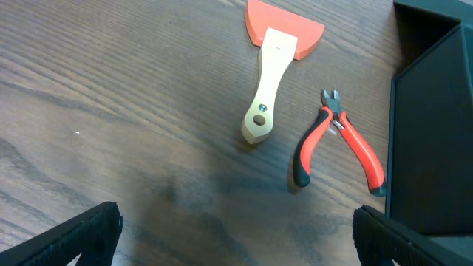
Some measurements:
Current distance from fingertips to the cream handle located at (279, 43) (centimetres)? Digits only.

19.7

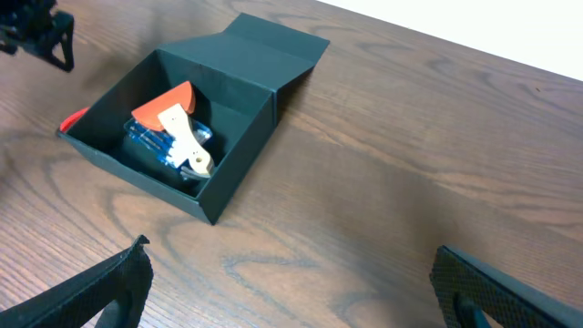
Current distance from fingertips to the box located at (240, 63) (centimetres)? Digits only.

41.6

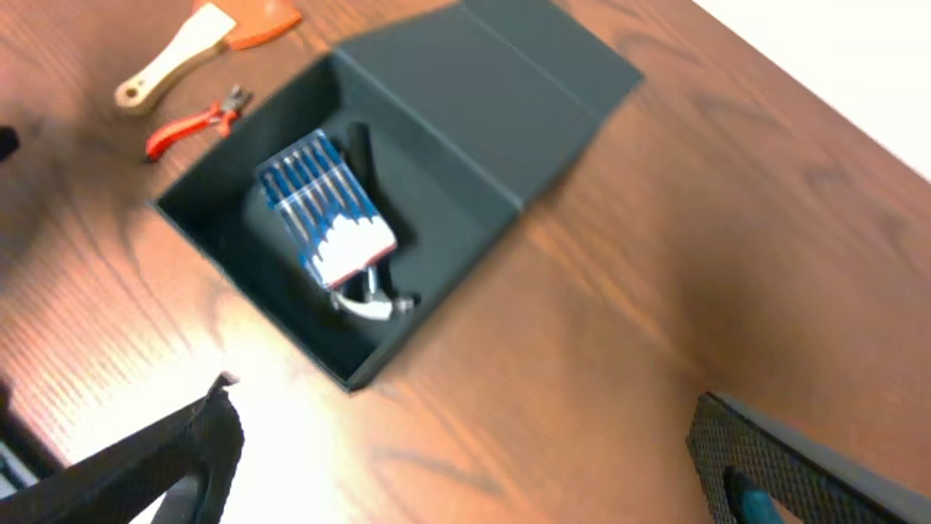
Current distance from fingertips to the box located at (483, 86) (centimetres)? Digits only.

38.2

